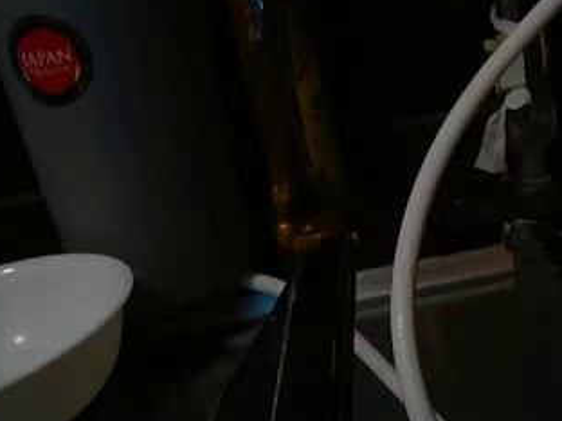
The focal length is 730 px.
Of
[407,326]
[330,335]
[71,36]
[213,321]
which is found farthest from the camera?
[213,321]

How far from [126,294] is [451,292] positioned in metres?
0.199

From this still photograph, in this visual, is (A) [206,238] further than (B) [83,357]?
Yes

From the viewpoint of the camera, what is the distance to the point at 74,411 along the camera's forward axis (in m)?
0.349

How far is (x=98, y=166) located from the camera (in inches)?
16.97

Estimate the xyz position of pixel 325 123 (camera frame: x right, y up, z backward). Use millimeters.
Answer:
(31, 60, -494)

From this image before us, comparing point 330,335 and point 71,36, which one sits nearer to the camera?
point 330,335

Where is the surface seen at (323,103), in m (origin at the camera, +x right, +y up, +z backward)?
(0.029, 0.073, -0.492)

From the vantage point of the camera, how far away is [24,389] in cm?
32.0

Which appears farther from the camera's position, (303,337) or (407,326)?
(407,326)

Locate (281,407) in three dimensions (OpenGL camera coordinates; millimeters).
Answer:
(0, -19, -72)

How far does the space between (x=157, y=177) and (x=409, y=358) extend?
0.190 m

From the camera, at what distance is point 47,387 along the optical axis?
1.077 ft

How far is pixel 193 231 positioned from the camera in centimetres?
45.8

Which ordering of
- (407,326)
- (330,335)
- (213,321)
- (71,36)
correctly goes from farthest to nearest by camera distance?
(213,321) > (71,36) > (407,326) > (330,335)

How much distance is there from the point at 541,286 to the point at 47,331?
37.5cm

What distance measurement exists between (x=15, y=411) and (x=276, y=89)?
0.244 metres

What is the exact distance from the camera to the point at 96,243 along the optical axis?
1.485ft

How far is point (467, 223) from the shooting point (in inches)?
19.35

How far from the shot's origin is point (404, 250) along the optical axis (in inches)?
13.63

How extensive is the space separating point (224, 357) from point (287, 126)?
152 millimetres

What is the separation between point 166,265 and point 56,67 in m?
0.132

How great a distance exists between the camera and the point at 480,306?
0.448 metres
